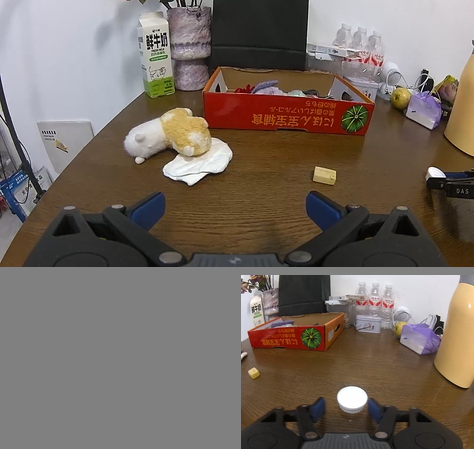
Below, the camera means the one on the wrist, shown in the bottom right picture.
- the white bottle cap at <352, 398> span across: 0.041m
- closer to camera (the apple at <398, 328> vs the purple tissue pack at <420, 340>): the purple tissue pack
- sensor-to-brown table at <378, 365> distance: 0.255m
